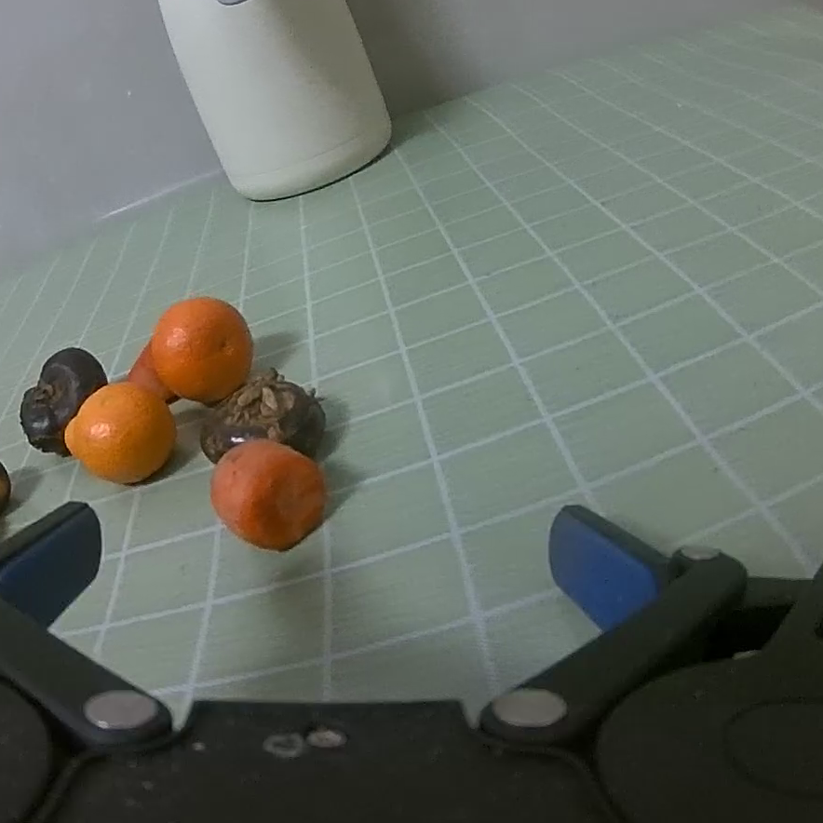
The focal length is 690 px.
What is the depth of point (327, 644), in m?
0.167
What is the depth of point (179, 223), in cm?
53.8
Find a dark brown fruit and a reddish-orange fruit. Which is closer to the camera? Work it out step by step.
Dark brown fruit: pixel (275, 410), depth ~ 22.7 cm
Reddish-orange fruit: pixel (269, 493), depth ~ 19.3 cm
Compare the depths: 19.3 < 22.7
Answer: reddish-orange fruit
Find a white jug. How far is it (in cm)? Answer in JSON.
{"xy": [263, 35], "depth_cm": 41.8}
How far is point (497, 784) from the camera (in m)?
0.047
